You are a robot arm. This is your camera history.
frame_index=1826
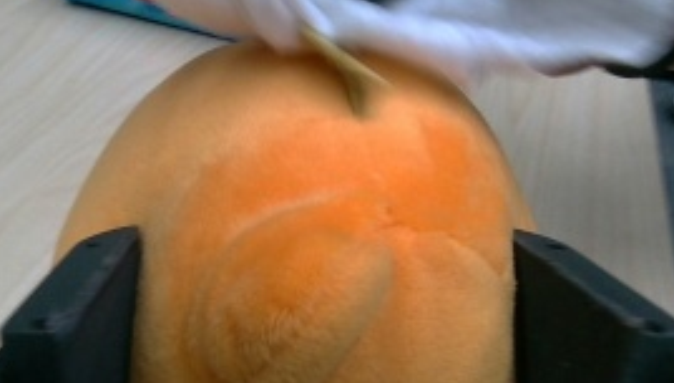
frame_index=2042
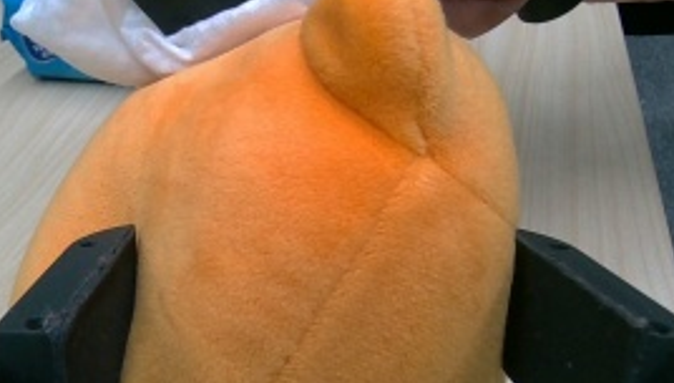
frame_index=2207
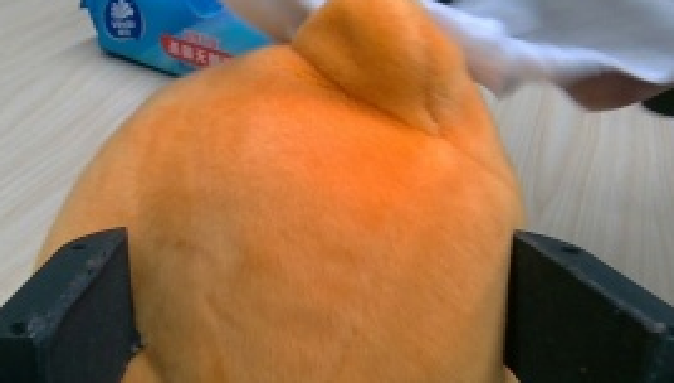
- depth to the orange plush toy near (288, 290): 3.1 in
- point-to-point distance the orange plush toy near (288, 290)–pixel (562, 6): 3.0 in
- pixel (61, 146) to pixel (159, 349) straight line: 9.2 in
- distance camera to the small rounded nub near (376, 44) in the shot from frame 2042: 2.9 in
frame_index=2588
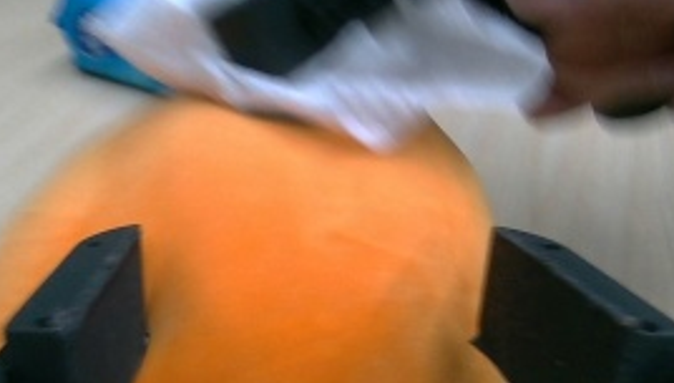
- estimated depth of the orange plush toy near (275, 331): 4.0 in
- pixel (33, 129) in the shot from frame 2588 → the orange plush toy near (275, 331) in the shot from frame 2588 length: 10.1 in
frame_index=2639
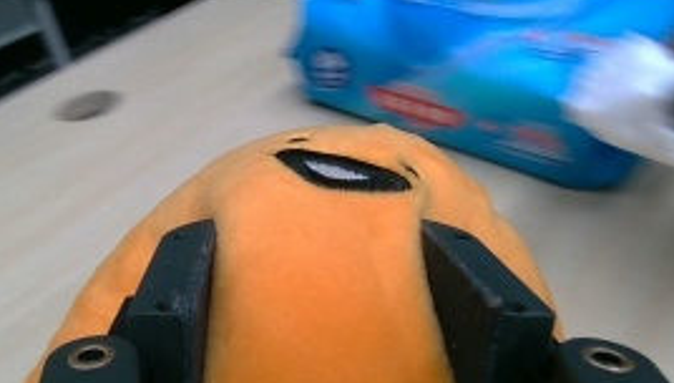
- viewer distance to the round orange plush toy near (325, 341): 3.2 in
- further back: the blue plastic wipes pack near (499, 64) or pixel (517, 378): The blue plastic wipes pack near (499, 64)
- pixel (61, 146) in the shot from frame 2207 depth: 10.9 in
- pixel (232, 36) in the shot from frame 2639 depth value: 19.1 in
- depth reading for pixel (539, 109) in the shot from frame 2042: 10.9 in
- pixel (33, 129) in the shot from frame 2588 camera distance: 11.5 in
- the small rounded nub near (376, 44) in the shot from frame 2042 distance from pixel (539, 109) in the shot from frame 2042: 8.7 in
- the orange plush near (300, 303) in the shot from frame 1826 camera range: 2.7 in
